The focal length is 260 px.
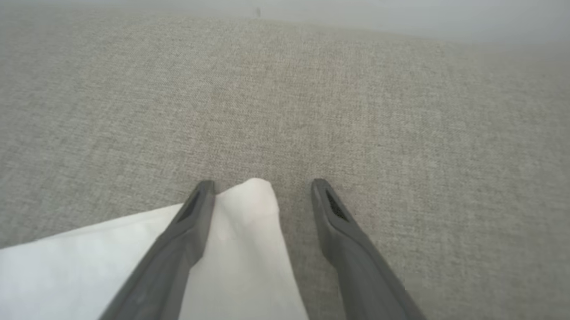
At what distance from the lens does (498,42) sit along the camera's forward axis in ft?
0.88

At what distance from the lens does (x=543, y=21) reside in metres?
0.24

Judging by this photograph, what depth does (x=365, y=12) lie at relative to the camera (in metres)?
0.26

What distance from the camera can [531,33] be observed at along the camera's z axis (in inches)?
10.01

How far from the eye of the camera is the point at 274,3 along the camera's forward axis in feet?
0.86

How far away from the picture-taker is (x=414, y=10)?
252 millimetres

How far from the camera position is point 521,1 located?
229 mm
